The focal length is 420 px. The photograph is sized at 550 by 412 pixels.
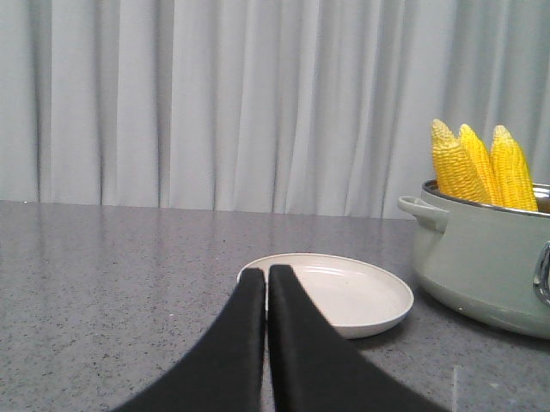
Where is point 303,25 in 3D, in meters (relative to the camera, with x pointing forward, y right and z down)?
(0.856, 0.076, -0.326)

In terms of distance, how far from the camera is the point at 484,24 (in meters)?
0.877

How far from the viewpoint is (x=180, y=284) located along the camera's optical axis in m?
0.531

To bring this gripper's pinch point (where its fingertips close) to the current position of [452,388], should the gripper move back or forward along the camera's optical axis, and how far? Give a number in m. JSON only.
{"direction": "forward", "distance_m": 0.235}

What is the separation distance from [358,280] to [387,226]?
35.4 cm

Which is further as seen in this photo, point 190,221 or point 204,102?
point 204,102

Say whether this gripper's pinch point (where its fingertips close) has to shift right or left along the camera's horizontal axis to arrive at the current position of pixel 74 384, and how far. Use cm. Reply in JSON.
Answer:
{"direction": "left", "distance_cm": 15.1}

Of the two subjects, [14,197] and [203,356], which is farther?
[14,197]

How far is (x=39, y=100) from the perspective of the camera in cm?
90.0

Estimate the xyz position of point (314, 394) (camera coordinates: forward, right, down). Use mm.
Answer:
(62, 7, 30)

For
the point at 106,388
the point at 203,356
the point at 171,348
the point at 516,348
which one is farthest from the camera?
the point at 516,348

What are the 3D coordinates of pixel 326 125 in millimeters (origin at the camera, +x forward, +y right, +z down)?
(907, 128, -133)

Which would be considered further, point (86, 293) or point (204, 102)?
point (204, 102)

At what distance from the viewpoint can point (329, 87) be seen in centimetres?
89.2

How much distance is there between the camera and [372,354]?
0.399 metres

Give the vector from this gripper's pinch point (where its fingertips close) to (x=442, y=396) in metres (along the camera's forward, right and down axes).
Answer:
(0.224, 0.141, 0.137)

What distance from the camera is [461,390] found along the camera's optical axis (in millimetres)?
353

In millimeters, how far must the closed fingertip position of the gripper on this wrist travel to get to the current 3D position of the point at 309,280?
427

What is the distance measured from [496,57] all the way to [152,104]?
705mm

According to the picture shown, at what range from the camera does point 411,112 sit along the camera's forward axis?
89.2 centimetres

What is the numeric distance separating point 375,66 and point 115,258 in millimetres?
614

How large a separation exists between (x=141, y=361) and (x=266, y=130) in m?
0.604

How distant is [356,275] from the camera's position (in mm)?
547

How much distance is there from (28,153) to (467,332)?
868 millimetres

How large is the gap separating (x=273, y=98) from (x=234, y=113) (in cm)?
8.9

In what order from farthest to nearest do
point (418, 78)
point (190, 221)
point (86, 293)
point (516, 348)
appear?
1. point (418, 78)
2. point (190, 221)
3. point (86, 293)
4. point (516, 348)

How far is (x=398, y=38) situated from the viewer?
88.0 cm
